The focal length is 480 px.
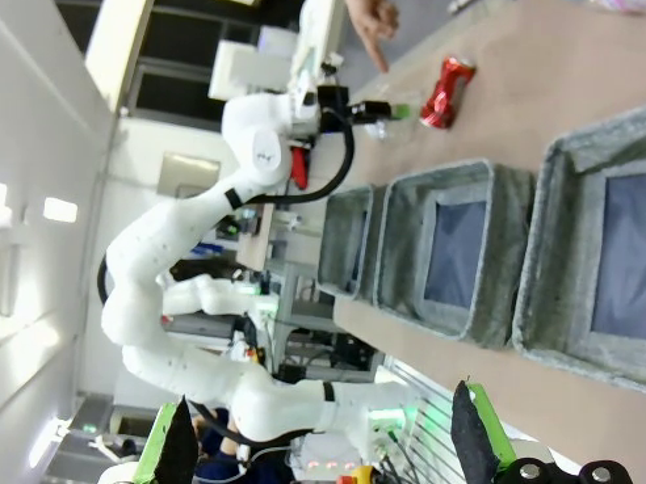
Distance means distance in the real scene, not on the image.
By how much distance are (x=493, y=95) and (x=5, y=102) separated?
3.325 metres

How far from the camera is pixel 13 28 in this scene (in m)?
2.607

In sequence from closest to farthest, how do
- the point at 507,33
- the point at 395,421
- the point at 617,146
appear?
the point at 617,146 → the point at 507,33 → the point at 395,421

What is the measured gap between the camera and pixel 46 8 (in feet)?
10.153

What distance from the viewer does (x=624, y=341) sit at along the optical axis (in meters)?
0.380

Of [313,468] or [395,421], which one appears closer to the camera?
[395,421]

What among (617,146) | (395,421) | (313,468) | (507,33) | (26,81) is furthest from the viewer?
(26,81)

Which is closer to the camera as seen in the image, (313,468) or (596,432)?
(596,432)

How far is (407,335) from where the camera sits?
2.704ft

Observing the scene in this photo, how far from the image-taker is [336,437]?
3.758 feet

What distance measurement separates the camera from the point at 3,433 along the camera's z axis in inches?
117.80

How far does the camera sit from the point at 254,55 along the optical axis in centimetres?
313.0

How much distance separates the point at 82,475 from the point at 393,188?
4490 millimetres

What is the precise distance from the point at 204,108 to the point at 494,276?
222.13 inches

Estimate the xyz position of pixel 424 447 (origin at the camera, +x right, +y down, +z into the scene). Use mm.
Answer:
(216, 427, 925)

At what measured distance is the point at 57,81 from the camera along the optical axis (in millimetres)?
3749

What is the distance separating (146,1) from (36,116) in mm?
2079

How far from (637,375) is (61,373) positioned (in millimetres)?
5773

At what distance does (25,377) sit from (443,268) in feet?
13.375

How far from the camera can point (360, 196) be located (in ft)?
3.420

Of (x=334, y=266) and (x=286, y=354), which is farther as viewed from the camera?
(x=286, y=354)

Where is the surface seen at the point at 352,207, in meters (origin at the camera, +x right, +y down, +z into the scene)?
(0.070, -0.081, 1.130)

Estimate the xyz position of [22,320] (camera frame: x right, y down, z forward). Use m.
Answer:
(-2.536, 0.624, 3.476)
